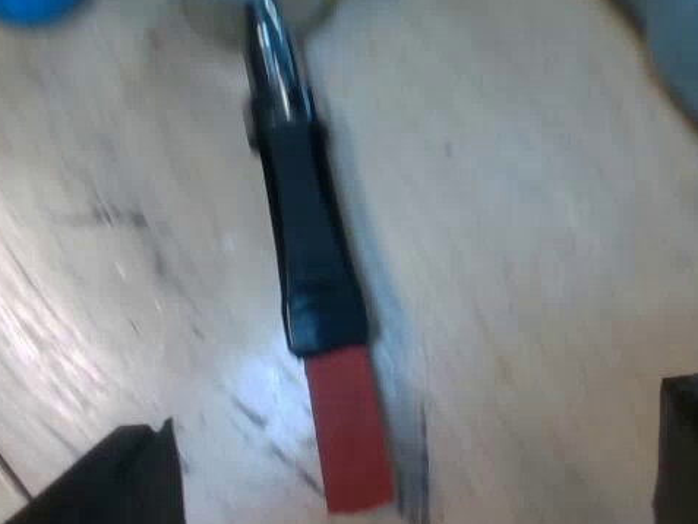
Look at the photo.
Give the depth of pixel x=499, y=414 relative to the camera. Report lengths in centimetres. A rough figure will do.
about 29 centimetres
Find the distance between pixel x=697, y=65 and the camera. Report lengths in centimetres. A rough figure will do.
about 27 centimetres
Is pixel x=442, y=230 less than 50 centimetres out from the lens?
yes
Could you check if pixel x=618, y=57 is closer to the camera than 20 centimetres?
no
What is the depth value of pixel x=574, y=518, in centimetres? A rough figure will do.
about 29 centimetres
